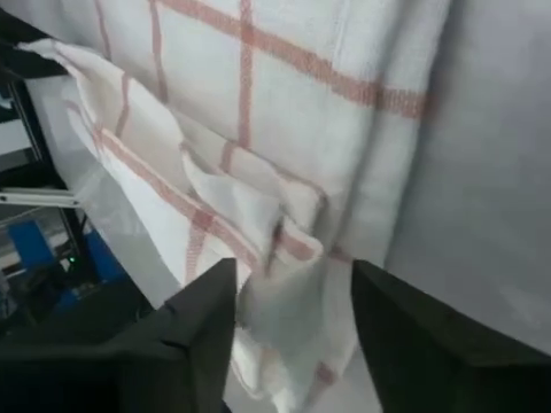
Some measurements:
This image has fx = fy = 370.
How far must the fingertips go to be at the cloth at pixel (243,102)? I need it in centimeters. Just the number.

7.3

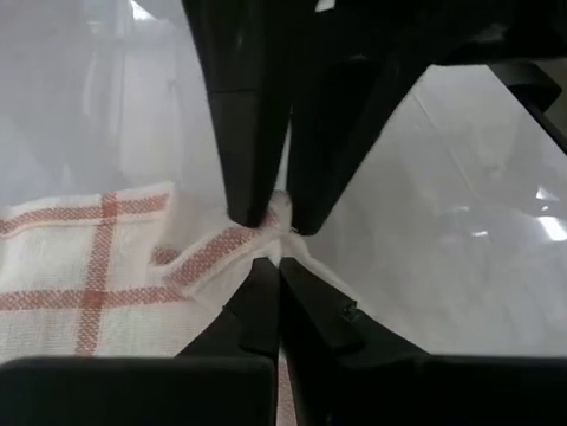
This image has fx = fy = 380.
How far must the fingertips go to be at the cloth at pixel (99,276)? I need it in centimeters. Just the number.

6.8

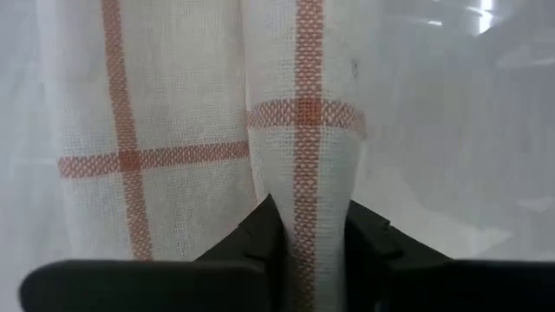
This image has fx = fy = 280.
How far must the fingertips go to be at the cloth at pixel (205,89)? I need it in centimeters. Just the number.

6.1

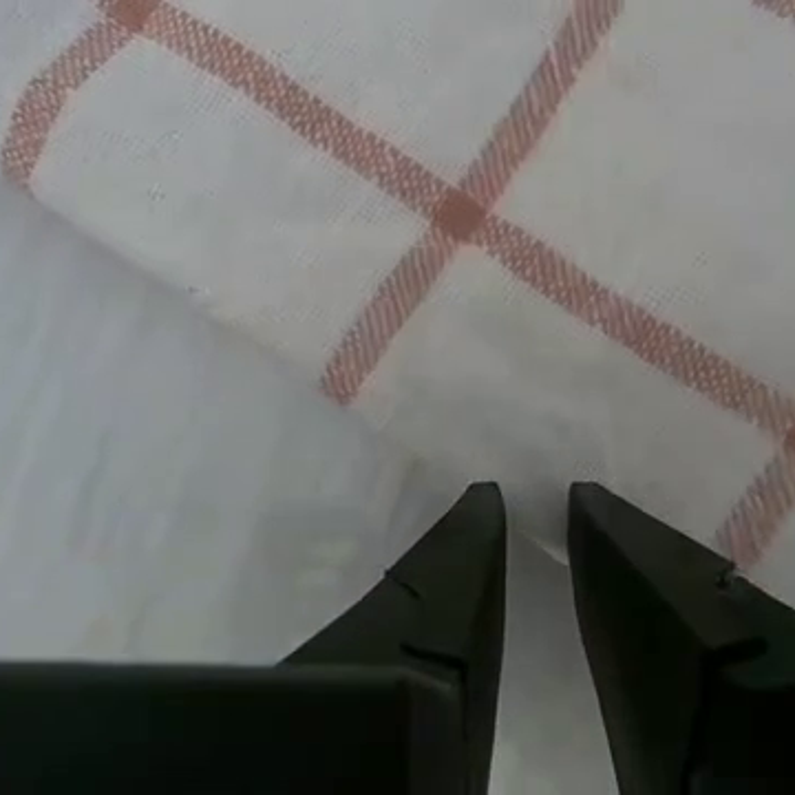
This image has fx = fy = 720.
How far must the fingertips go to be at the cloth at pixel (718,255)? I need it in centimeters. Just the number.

5.1

